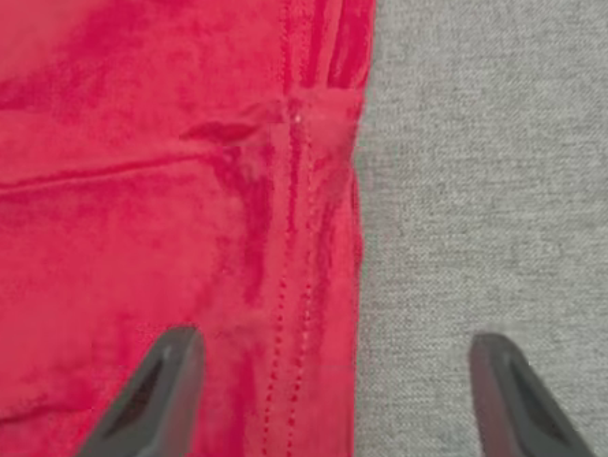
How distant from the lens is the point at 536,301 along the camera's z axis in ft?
0.491

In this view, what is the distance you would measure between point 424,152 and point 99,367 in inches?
3.66

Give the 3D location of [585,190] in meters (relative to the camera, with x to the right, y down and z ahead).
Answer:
(0.066, -0.009, 0.158)

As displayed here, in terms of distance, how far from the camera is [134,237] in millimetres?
165

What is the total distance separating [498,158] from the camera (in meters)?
0.163

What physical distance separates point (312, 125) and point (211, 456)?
8.0 centimetres

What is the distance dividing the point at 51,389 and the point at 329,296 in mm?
69

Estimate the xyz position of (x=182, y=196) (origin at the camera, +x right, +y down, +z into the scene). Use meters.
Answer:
(-0.030, -0.008, 0.167)

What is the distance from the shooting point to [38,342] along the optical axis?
0.159 m

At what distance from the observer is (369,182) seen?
16.5cm

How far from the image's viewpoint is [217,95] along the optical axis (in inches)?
6.94

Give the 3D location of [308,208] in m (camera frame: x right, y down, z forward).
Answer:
(0.001, -0.004, 0.157)

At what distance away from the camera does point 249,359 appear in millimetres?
149

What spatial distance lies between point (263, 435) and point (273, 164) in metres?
0.063

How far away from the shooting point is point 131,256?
6.42 inches

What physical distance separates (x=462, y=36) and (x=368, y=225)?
0.188 ft

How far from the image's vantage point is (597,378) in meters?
0.143

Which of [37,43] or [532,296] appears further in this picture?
[37,43]
